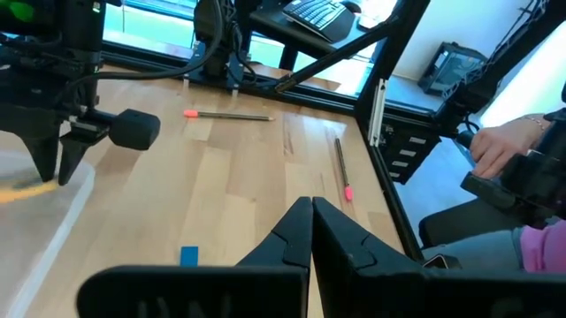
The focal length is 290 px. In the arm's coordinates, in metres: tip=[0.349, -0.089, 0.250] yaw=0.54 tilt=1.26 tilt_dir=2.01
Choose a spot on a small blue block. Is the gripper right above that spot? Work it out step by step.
Small blue block: at (189, 251)
Going straight down, the gripper lands: below the picture
Gap right in the picture ≈ -0.063 m
Gap up in the picture ≈ 0.134 m
Picture right, in the arm's axes = (cos(yaw), sin(yaw)) = (cos(0.54), sin(0.54)) = (0.858, 0.514)
Picture up, in the arm's axes = (-sin(yaw), cos(yaw)) = (-0.514, 0.858)
Move = gap right · picture right + gap up · picture up = -0.063 · (0.858, 0.514) + 0.134 · (-0.514, 0.858) = (-0.123, 0.083) m
New position = tip + move = (0.349, -0.089) + (-0.123, 0.083) = (0.226, -0.006) m
Length of the move = √((-0.123)² + 0.083²) = 0.148 m
Lined up (within 0.02 m)? 0.148 ≥ 0.02, so no
